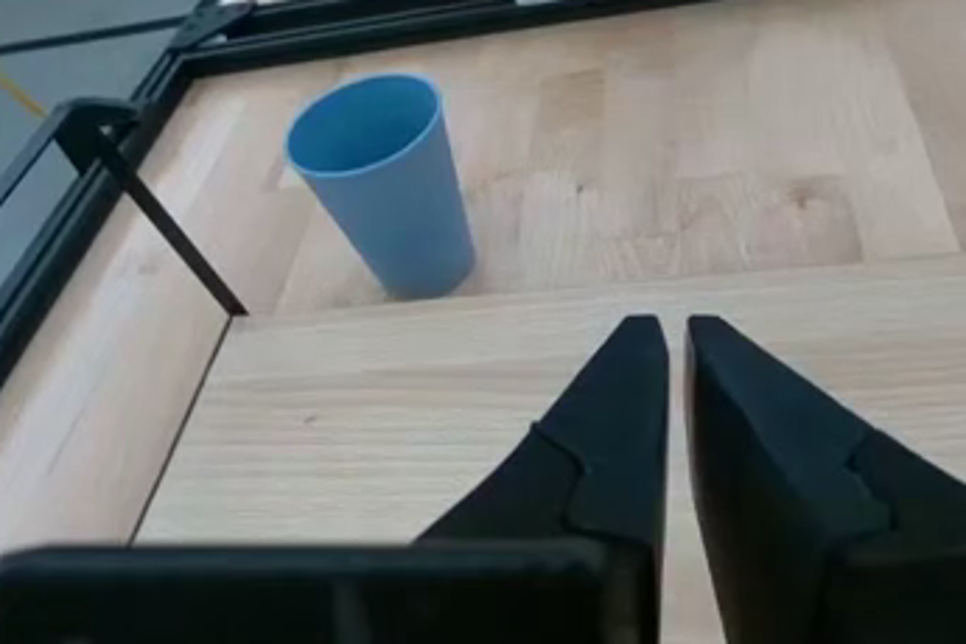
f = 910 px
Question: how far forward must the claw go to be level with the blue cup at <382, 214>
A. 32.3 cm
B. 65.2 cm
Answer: A

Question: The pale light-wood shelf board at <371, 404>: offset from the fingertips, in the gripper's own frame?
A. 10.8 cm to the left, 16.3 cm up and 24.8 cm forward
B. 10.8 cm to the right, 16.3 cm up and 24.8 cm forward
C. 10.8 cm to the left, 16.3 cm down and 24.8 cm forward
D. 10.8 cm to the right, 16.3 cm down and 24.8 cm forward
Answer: C

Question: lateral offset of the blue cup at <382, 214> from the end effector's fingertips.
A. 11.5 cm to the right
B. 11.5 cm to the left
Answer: B

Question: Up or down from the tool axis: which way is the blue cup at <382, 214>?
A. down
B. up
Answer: A

